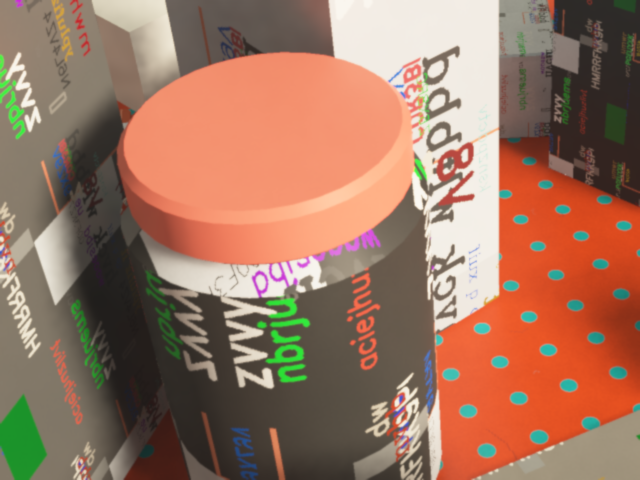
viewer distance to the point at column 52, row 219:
28.5 centimeters
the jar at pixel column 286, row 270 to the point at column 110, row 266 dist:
8.4 centimeters
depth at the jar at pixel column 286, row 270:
24.8 centimeters
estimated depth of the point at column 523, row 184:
43.5 centimeters
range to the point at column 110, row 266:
31.4 centimeters
